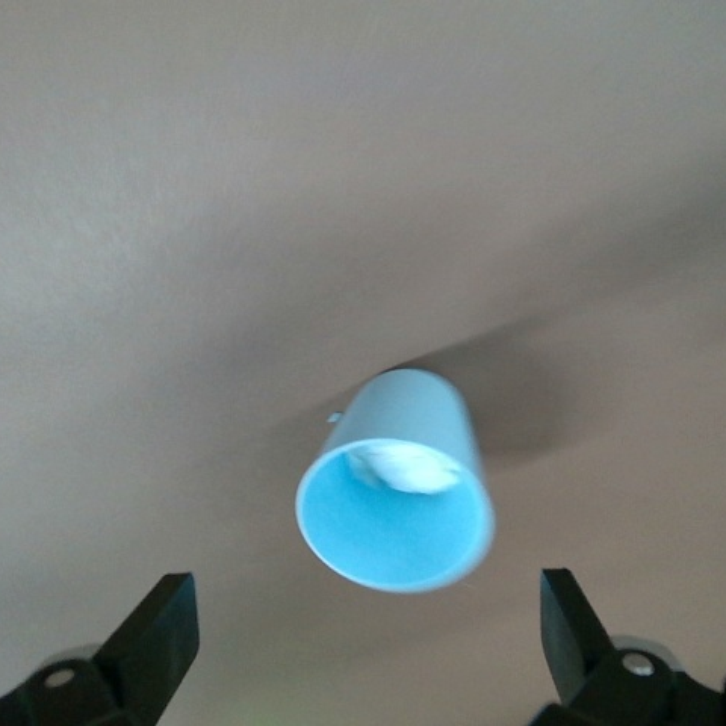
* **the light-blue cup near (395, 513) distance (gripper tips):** 12.0 centimetres
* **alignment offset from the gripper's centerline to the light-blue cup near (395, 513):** 0.5 centimetres to the right and 2.6 centimetres down
